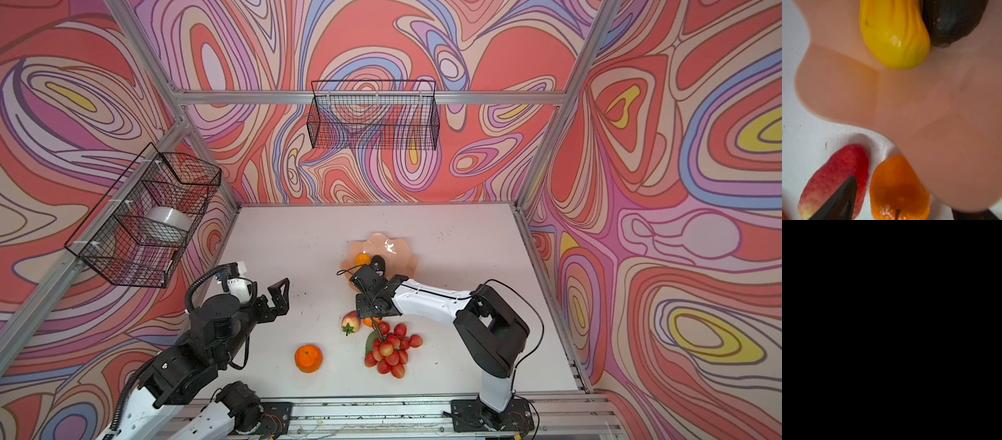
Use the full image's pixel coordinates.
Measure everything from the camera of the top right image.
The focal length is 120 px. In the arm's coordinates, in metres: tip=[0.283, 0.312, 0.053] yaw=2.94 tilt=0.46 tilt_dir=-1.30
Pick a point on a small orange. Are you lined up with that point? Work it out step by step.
Small orange: pixel (898, 184)
Going straight down, the gripper lands at: (901, 177)
Offset right in the picture ≈ -0.001 m
Offset up in the picture ≈ -0.005 m
Picture right, in the arm's axes = (cos(yaw), sin(yaw)) = (cos(2.94), sin(2.94)) = (-0.980, 0.200)
Picture up, in the arm's axes = (-sin(yaw), cos(yaw)) = (-0.200, -0.980)
Move = offset right * picture right + offset up * picture up = -0.001 * (-0.980, 0.200) + (-0.005) * (-0.200, -0.980) = (0.002, 0.005) m
New position = tip + move = (0.283, 0.312) + (0.002, 0.005) = (0.285, 0.317) m
Length of the move = sqrt(0.002^2 + 0.005^2) = 0.005 m
Lined up (within 0.02 m)? 0.005 < 0.02, so yes
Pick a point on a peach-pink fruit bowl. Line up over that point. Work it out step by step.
Peach-pink fruit bowl: pixel (960, 115)
Going straight down, the gripper lands at: (901, 177)
Offset right in the picture ≈ 0.045 m
Offset up in the picture ≈ 0.046 m
Picture right, in the arm's axes = (cos(yaw), sin(yaw)) = (cos(2.94), sin(2.94)) = (-0.980, 0.200)
Picture up, in the arm's axes = (-sin(yaw), cos(yaw)) = (-0.200, -0.980)
Move = offset right * picture right + offset up * picture up = 0.045 * (-0.980, 0.200) + 0.046 * (-0.200, -0.980) = (-0.053, -0.036) m
New position = tip + move = (0.283, 0.312) + (-0.053, -0.036) = (0.230, 0.276) m
Length of the move = sqrt((-0.053)^2 + (-0.036)^2) = 0.064 m
Lined up to begin with (within 0.02 m)? 0.064 >= 0.02, so no
